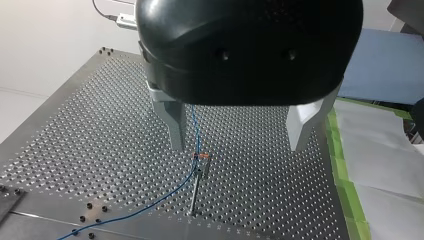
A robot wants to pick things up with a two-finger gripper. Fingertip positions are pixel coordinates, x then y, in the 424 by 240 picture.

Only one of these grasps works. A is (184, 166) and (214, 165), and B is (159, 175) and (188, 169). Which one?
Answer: A

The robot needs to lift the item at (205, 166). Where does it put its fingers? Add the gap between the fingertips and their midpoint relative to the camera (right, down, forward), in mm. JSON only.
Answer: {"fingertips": [[186, 167], [213, 169]], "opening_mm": 52, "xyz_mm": [-28, 74, 572]}

